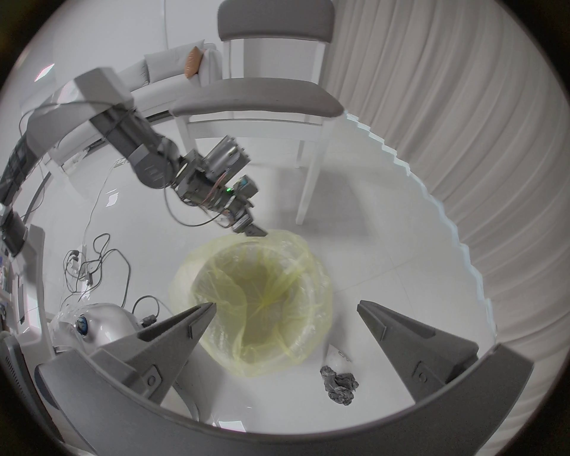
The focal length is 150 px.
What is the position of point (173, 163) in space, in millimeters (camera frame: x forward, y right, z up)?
(188, -165, 97)

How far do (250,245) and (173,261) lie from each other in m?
0.407

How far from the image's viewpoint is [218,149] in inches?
8.36

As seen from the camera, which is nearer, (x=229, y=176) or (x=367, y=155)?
(x=229, y=176)

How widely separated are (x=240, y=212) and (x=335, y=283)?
41.1 cm

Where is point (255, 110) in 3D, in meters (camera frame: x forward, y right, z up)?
(0.251, -0.057, 0.229)

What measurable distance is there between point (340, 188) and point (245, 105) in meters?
0.637

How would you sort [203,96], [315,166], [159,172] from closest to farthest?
[159,172], [203,96], [315,166]

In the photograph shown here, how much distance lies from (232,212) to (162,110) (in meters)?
1.872

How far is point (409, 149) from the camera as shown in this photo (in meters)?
0.911

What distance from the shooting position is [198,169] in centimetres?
20.7

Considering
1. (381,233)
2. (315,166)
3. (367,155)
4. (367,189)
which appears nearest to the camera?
(315,166)

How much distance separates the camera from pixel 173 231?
556mm

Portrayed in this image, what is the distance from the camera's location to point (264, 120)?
0.283 meters

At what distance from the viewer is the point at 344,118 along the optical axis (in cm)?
145.1

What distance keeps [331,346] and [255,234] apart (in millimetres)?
418

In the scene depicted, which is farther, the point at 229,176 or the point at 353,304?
the point at 353,304

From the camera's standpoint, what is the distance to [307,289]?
0.868 feet

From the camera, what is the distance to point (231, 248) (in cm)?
29.4

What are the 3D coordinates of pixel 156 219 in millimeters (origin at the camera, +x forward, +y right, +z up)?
(578, -583, 41)

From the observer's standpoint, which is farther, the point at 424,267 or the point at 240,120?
the point at 424,267

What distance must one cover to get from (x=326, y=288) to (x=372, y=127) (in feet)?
5.398

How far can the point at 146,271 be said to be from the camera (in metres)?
0.458
